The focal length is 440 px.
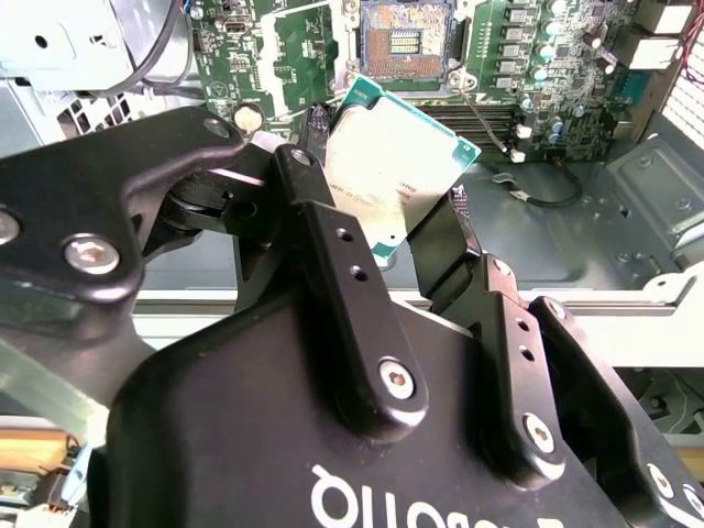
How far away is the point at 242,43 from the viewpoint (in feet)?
0.95

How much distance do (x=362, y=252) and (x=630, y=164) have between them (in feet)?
0.87

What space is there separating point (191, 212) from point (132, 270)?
4.7 centimetres

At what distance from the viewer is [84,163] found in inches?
3.01

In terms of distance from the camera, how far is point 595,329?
0.25 meters

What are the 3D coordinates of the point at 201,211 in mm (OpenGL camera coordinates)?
(-38, 13, -112)

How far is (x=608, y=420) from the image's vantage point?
0.10 metres

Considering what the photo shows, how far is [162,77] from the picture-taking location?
12.68 inches

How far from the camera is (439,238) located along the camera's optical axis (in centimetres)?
14.7

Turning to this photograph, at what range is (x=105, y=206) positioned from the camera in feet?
0.23

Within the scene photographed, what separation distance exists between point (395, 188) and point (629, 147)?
9.40 inches

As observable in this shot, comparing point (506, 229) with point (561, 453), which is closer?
point (561, 453)

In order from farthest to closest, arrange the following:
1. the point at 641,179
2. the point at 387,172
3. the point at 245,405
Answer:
the point at 641,179 > the point at 387,172 > the point at 245,405

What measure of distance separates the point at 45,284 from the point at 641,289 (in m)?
0.26

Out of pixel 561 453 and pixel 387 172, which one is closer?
pixel 561 453

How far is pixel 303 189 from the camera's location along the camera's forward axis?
10.5cm

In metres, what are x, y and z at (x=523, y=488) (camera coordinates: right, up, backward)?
(0.029, -0.037, -0.071)

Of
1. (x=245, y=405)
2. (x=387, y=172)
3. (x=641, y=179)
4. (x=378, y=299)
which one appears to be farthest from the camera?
(x=641, y=179)

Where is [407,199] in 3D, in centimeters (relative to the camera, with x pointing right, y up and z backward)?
(2.0, 2.2, -15.1)

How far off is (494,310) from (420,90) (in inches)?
9.53

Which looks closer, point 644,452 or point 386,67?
point 644,452

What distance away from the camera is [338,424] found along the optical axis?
6.6 centimetres

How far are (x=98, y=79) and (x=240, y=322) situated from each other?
0.721 feet
